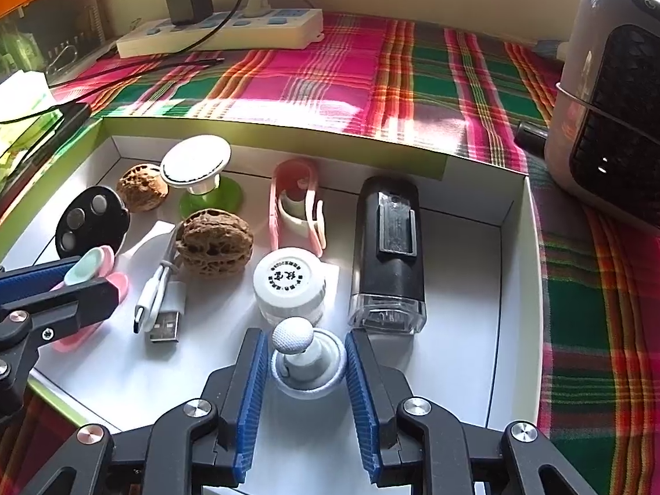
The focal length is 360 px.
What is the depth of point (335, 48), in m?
0.309
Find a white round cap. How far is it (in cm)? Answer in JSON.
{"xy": [287, 275], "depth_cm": 12.9}
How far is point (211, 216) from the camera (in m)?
0.139
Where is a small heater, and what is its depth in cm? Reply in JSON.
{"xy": [603, 154], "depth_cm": 13.2}
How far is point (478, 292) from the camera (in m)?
0.137
